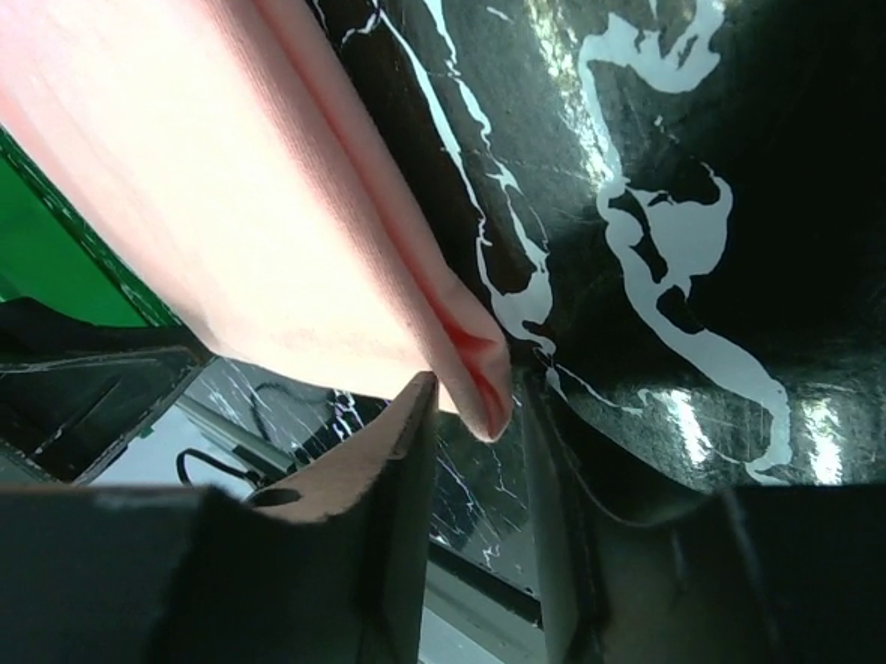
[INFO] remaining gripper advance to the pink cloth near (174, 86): 1.8 in
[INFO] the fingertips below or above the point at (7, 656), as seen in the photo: above
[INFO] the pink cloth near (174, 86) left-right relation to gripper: left
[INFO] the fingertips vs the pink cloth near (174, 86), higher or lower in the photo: lower
